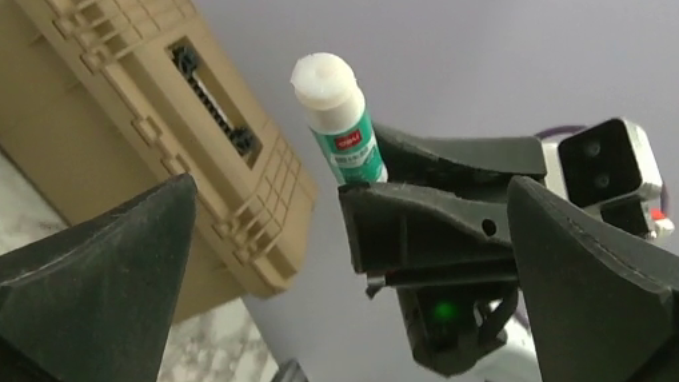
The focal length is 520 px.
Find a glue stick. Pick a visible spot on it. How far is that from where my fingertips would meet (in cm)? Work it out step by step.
Where the fingertips would meet: at (351, 187), depth ≈ 14.9 cm
Glue stick: at (331, 95), depth ≈ 14.6 cm
Ahead = object depth − fingertip depth = 14.6 − 14.9 = -0.3 cm
Right of the fingertips ≈ -0.5 cm
Down from the fingertips ≈ -2.6 cm
Distance = √(ahead² + right² + down²) = √((-0.3)² + (-0.5)² + (-2.6)²) = 2.7 cm
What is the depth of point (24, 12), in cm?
49.9
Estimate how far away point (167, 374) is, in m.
0.642
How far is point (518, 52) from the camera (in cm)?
77.8
